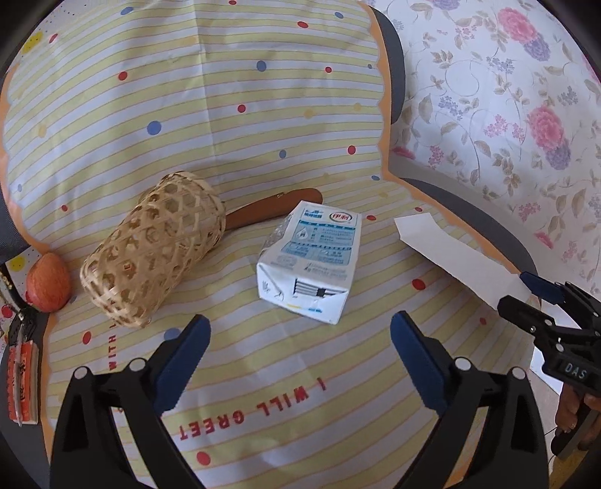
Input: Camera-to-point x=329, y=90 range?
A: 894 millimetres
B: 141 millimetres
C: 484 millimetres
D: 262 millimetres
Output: D
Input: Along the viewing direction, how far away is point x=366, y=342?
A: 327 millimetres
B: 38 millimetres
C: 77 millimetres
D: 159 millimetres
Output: D
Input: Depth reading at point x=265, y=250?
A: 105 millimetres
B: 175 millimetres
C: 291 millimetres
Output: B
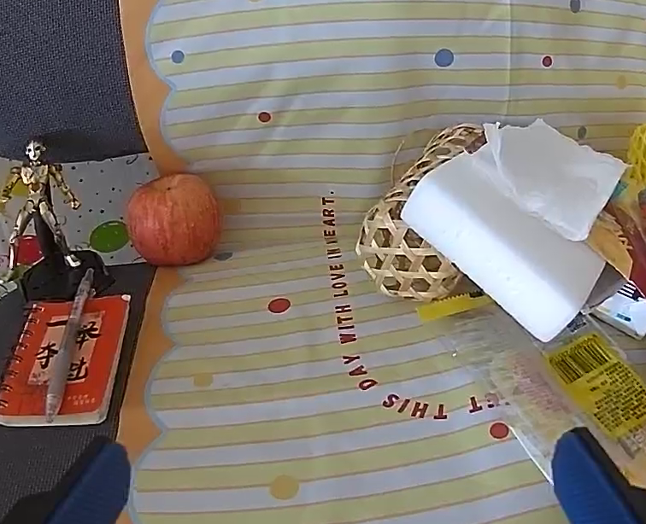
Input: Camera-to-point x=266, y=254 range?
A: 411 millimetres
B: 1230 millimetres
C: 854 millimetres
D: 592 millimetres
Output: A
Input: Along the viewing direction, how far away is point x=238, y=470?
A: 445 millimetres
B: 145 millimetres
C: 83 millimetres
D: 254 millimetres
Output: D
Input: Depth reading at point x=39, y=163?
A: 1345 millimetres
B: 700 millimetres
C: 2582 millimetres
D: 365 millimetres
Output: D
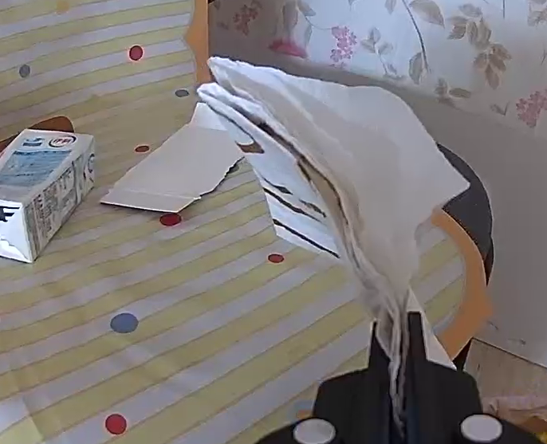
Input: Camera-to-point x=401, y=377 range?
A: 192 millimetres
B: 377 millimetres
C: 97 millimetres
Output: C
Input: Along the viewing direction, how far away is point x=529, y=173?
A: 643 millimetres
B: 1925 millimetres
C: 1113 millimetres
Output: A
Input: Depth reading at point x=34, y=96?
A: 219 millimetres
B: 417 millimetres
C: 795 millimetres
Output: B
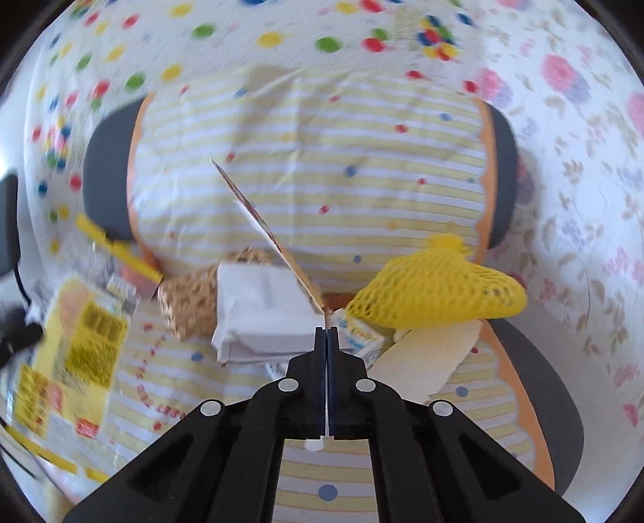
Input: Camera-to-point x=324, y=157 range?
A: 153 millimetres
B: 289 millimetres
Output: B
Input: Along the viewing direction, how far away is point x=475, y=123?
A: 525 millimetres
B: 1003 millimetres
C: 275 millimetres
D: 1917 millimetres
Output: C
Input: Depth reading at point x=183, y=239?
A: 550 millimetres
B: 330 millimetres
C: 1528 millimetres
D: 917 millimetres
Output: B
